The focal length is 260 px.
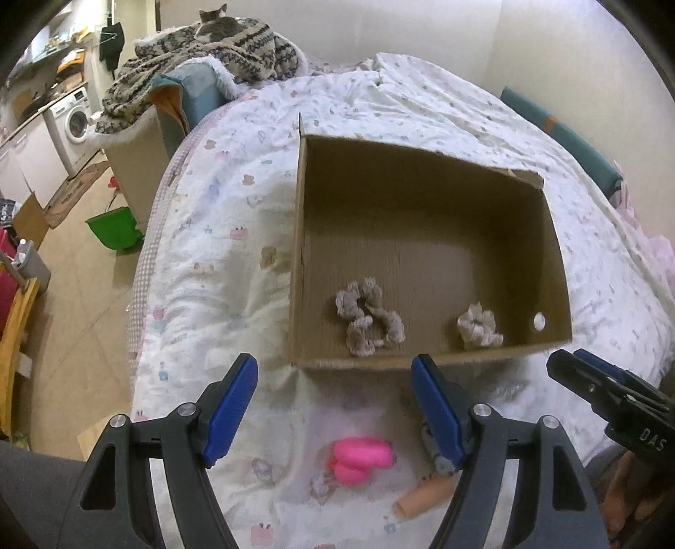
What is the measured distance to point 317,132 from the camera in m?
0.51

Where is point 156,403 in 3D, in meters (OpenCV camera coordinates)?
(-0.166, 0.108, 0.183)

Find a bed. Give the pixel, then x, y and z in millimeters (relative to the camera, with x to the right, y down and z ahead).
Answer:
[220,237], at (-140, -62, 293)

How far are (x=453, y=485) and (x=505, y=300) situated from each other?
0.24 m

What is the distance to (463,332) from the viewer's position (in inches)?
10.25

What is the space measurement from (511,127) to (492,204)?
0.97 m

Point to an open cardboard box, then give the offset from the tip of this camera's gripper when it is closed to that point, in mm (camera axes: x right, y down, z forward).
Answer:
(295,262), offset (-25, -51, 37)

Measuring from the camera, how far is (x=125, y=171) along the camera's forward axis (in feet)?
1.85

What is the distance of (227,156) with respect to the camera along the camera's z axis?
0.34m

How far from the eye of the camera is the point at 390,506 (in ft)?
0.53

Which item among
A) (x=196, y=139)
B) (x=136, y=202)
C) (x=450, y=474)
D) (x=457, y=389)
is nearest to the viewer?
(x=457, y=389)

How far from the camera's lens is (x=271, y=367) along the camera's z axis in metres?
0.22

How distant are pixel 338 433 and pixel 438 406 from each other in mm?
152

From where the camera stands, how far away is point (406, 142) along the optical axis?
0.54 metres

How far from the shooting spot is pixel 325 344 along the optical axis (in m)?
0.25

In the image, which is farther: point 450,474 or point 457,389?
point 450,474

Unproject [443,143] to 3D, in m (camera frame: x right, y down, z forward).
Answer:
(0.286, -0.376, 0.562)

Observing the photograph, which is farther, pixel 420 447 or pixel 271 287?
pixel 271 287

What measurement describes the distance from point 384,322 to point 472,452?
20.5cm
